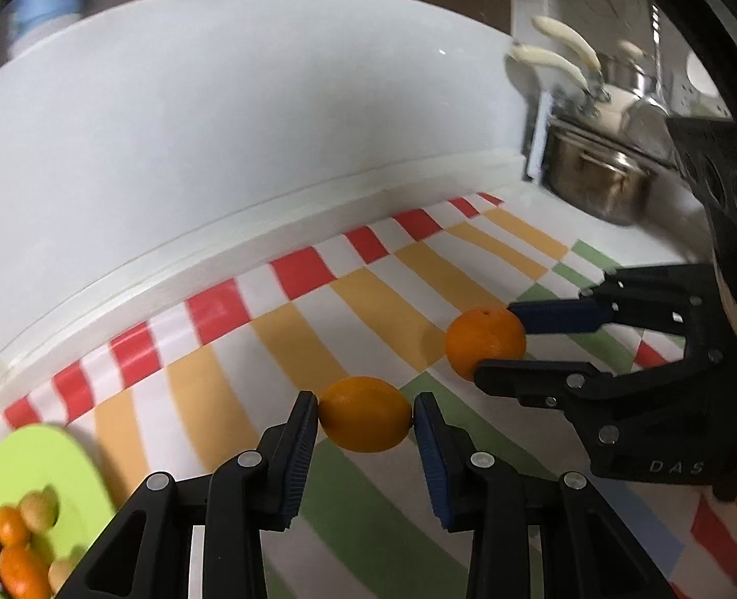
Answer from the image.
Please tell me the depth of the point at (543, 447) as seen from the camera. Report lengths in cm. Format: JSON Answer: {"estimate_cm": 14}
Next: the point at (560, 470) or the point at (368, 248), which is closer to the camera? Format: JSON Answer: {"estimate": "point at (560, 470)"}
farther from camera: the point at (330, 547) or the point at (509, 155)? Format: JSON Answer: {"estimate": "point at (509, 155)"}
